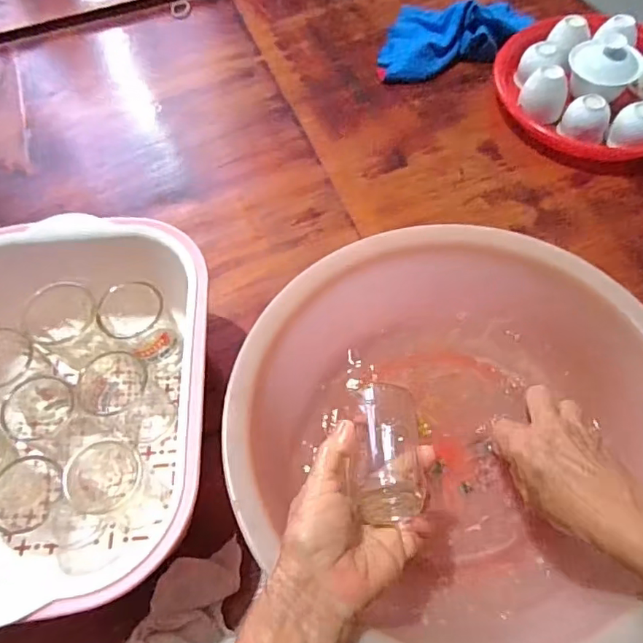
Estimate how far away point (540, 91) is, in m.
0.604
